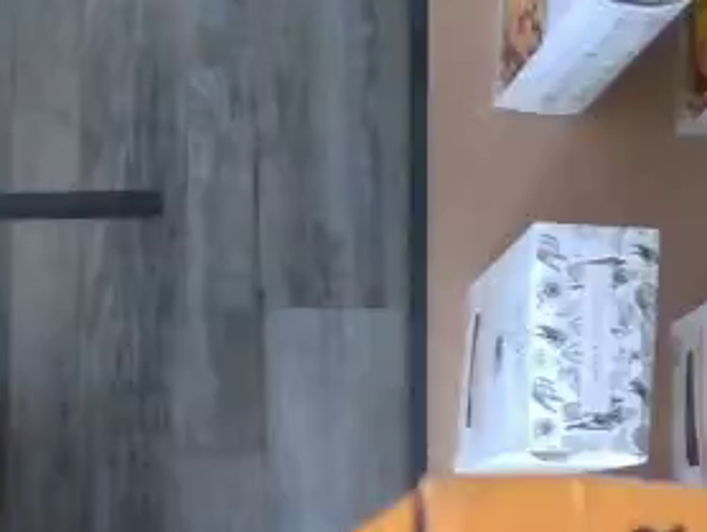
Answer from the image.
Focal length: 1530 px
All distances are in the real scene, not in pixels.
Pixel (461, 14) and pixel (532, 365) sit about 12 in from each other.
Between pixel (532, 365) and pixel (237, 26), the object deeper in the scene is pixel (237, 26).
The estimated depth of pixel (461, 14) from the camera is 40 in.
